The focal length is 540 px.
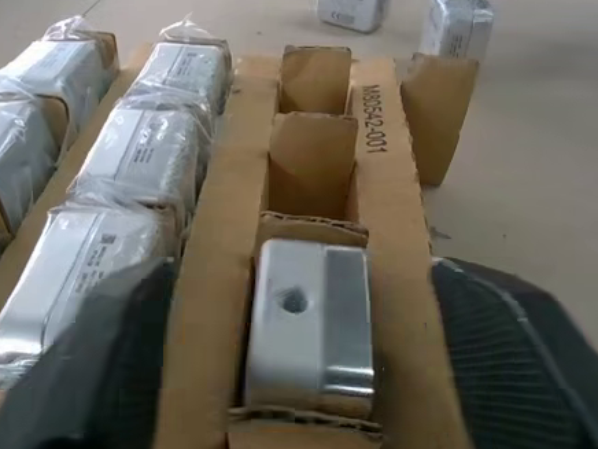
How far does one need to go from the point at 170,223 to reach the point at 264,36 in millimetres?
217

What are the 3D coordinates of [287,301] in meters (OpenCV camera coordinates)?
(-0.002, 0.015, 0.107)

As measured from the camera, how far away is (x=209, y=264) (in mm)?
125

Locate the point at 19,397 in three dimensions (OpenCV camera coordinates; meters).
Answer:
(-0.038, 0.023, 0.069)

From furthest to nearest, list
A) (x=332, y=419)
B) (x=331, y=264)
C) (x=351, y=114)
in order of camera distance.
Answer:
(x=351, y=114) → (x=331, y=264) → (x=332, y=419)

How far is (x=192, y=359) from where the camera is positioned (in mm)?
104

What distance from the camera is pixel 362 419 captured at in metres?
0.095

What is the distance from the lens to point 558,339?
7.3 centimetres

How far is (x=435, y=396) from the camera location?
10.1 cm

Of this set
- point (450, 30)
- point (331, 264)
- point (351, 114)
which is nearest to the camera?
point (331, 264)

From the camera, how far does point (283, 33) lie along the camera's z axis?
31.6 cm

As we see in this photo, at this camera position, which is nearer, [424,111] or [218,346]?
[218,346]

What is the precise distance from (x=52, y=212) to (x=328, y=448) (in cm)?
7.5

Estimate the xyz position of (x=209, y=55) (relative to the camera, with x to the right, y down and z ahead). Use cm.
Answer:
(-3.0, -5.6, 17.9)

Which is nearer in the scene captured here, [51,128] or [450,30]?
[51,128]

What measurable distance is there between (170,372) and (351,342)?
0.035 meters

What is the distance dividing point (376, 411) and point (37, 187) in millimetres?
105

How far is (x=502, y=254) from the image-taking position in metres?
0.191

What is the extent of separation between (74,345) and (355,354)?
48 millimetres

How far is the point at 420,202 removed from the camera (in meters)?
0.146

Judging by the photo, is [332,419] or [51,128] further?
[51,128]

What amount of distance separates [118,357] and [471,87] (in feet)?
0.530

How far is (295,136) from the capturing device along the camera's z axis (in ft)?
0.524
